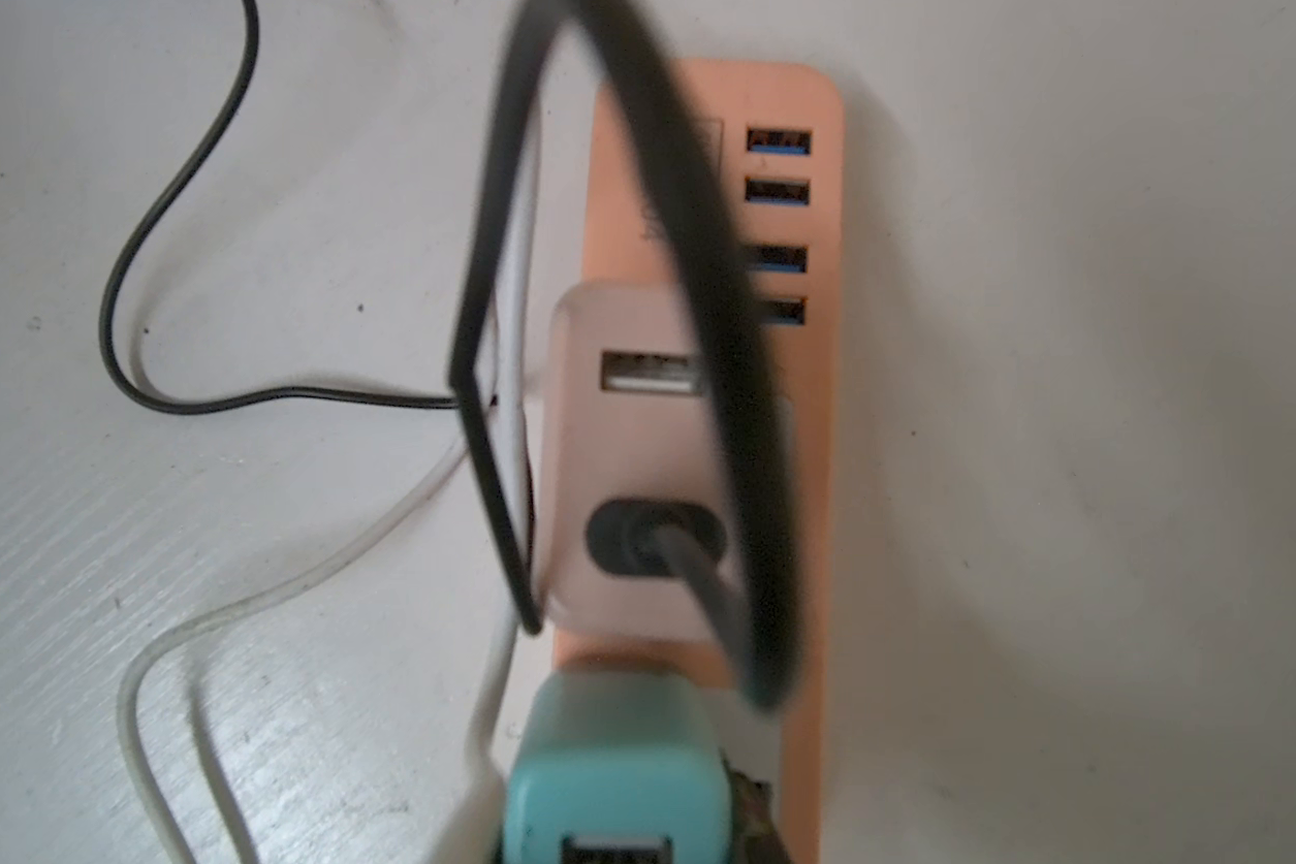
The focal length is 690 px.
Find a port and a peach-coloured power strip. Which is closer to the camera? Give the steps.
Port: pixel (598, 857), depth: about 7.8 cm
Peach-coloured power strip: pixel (763, 108), depth: about 15.1 cm
Depths: 7.8 < 15.1
Closer to the camera: port
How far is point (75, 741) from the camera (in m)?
0.152
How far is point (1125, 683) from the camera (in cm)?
15.3
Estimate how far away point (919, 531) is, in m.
0.157
